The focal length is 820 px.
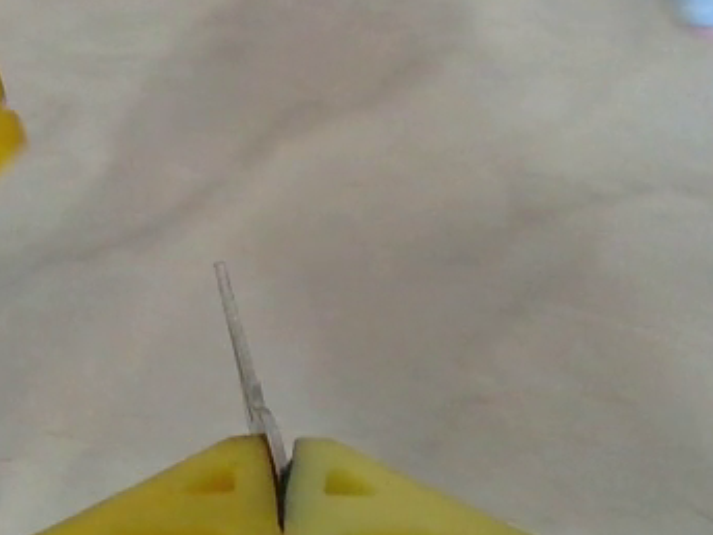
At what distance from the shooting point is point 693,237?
1.082 ft

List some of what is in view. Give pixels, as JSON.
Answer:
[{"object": "thin key", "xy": [241, 355]}]

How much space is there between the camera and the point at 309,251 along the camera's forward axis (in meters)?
0.411

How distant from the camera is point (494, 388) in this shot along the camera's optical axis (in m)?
0.347

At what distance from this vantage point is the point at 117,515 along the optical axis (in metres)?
0.074

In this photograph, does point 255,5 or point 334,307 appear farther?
point 255,5

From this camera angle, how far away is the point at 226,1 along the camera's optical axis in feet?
1.662

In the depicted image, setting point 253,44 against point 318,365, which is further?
point 253,44

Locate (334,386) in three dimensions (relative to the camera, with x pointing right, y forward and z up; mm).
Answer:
(-11, 380, -53)

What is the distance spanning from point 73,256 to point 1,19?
27.1 cm

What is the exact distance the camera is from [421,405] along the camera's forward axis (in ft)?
1.175

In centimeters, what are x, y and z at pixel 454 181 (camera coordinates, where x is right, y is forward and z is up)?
(4.5, 38.7, 4.1)

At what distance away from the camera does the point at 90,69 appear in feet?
1.807

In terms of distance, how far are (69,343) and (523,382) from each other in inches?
10.47

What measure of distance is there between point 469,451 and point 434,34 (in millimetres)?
209

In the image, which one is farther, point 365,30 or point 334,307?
point 365,30

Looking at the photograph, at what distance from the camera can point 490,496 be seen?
33.4cm

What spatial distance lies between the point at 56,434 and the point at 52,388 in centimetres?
2.8
